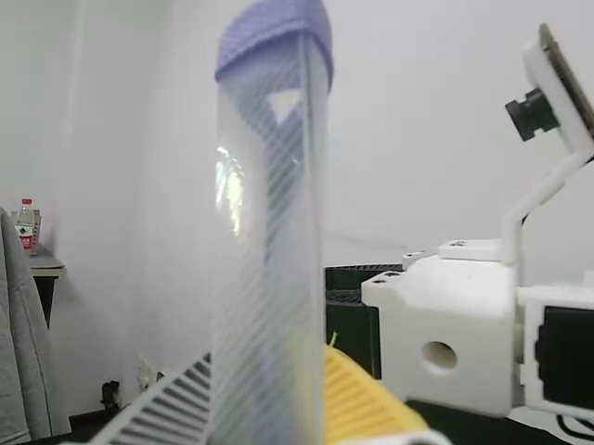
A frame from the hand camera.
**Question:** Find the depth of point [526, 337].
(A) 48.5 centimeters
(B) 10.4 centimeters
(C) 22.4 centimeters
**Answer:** B

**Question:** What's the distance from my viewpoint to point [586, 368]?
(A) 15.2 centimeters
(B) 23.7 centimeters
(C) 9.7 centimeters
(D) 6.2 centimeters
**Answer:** C

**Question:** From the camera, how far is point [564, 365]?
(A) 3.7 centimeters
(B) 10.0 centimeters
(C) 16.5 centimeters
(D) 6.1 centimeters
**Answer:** B

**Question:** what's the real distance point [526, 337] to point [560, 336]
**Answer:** 0.7 centimeters.

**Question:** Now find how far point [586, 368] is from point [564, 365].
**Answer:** 0.4 centimeters.

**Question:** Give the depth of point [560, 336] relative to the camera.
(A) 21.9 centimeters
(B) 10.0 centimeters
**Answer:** B

